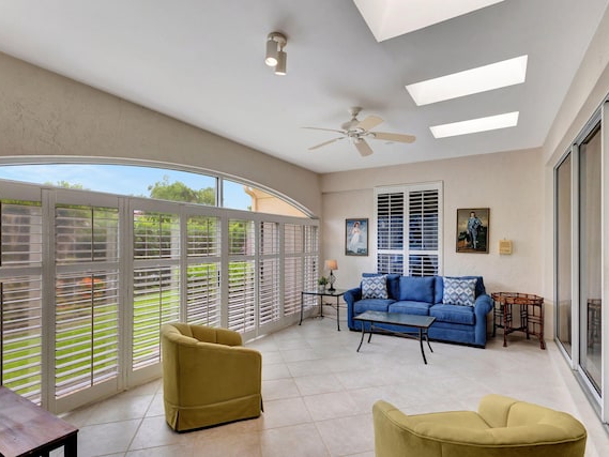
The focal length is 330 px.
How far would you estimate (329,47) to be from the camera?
232cm

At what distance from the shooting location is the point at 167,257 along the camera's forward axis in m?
3.71

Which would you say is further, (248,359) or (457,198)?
(457,198)

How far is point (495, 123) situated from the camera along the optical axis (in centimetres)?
412

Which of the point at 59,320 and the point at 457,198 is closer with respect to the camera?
the point at 59,320

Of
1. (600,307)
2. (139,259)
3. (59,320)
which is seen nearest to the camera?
(600,307)

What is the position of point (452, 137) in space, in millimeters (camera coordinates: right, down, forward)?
(2021, -1242, 4420)

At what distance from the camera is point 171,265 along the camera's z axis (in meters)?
3.74

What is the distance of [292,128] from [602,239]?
3.16 meters

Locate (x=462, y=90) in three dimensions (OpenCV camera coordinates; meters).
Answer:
(1.52, -1.32, 3.09)

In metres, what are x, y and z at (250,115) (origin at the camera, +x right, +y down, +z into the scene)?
(-0.59, -1.25, 3.63)

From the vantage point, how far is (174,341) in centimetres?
257

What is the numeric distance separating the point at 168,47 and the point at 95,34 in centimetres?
45

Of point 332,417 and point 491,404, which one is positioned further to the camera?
point 332,417

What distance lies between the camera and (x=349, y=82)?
285 centimetres

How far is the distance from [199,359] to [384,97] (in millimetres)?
2840

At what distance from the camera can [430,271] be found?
577 centimetres

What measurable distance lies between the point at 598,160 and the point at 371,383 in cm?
283

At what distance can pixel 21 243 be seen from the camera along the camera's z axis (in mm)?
2589

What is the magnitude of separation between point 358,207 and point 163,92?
14.3 feet

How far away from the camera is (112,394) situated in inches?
126

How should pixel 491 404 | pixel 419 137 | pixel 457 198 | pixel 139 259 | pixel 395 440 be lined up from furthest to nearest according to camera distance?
pixel 457 198 → pixel 419 137 → pixel 139 259 → pixel 491 404 → pixel 395 440

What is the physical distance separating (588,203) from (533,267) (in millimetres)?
2525
